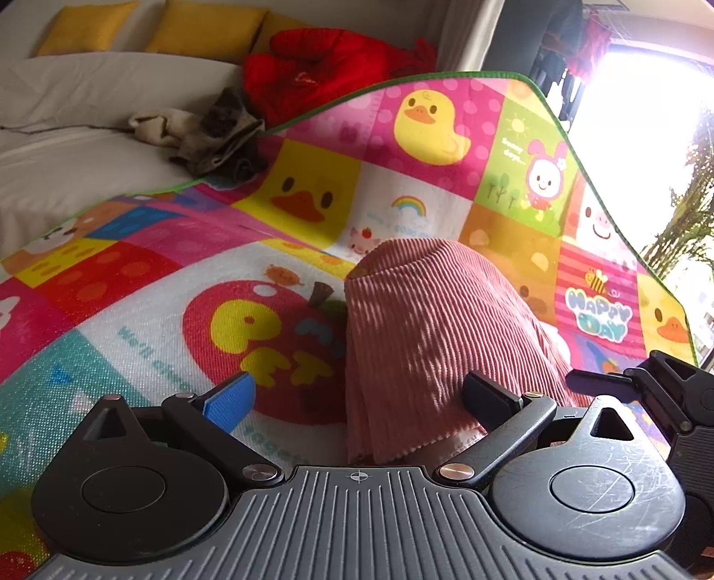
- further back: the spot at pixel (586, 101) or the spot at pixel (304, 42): The spot at pixel (586, 101)
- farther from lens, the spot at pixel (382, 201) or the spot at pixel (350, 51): The spot at pixel (350, 51)
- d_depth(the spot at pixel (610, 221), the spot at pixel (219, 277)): 27.6 cm
